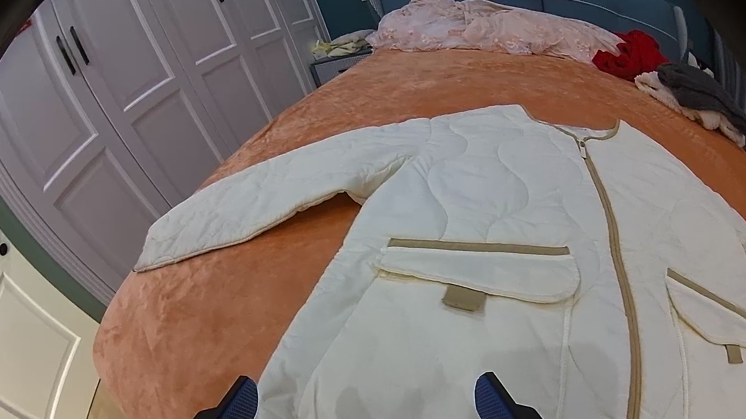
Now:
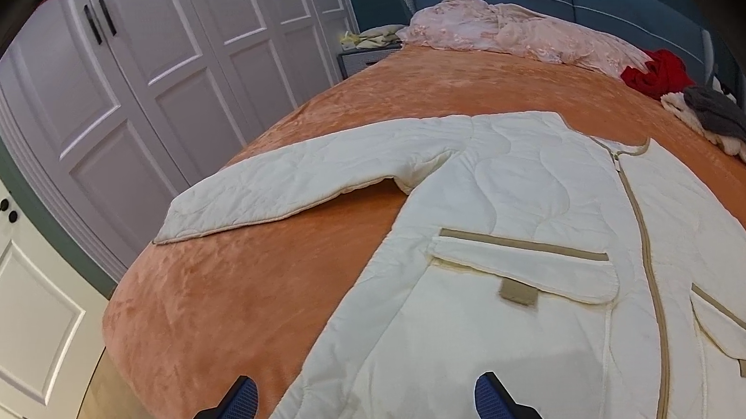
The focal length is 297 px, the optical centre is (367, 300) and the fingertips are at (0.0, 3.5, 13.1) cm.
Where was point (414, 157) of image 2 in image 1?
[365, 168]
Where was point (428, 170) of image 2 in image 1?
[381, 179]
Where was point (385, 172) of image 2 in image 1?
[337, 187]
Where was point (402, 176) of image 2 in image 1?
[354, 189]
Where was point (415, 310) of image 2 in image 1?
[359, 323]
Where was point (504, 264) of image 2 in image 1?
[449, 269]
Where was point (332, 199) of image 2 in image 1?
[290, 217]
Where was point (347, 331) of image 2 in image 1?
[297, 348]
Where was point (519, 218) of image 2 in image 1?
[471, 219]
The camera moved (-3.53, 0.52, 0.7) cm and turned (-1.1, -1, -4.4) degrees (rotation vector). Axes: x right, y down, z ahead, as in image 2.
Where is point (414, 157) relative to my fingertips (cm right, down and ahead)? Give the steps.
In image 1: (365, 168)
Lens distortion: too large to triangulate
Depth by eye ≈ 29.2 cm
Right of the camera ≈ 5.1 cm
Down from the camera ≈ -15.5 cm
From the fingertips = (right, down, depth) - fingertips = (5.1, -15.5, 29.2) - (0.0, 3.5, 13.1) = (5.1, -19.0, 16.1) cm
If I closed now, would that point be between the fingertips? no
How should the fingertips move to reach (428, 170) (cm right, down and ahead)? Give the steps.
In image 1: (381, 179)
Lens distortion: too large to triangulate
Depth by eye ≈ 29.1 cm
Right of the camera ≈ 6.6 cm
Down from the camera ≈ -13.9 cm
From the fingertips = (right, down, depth) - fingertips = (6.6, -13.9, 29.1) - (0.0, 3.5, 13.1) = (6.6, -17.4, 16.0) cm
If I closed now, would that point be between the fingertips? no
